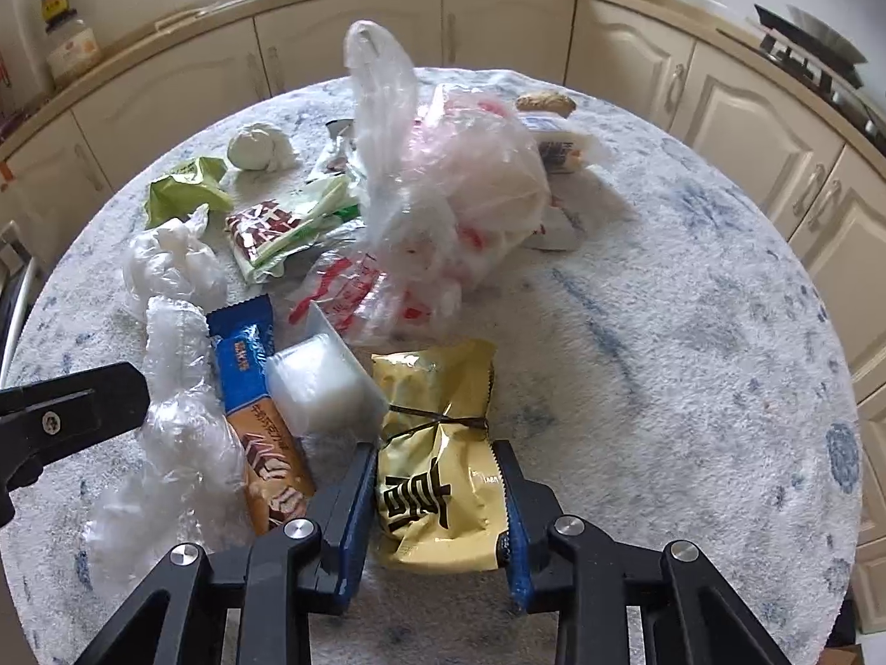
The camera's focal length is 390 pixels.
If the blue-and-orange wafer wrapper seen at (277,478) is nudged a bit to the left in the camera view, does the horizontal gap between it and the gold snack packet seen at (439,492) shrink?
no
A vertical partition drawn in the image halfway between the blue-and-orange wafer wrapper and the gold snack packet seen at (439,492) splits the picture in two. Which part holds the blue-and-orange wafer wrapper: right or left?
left
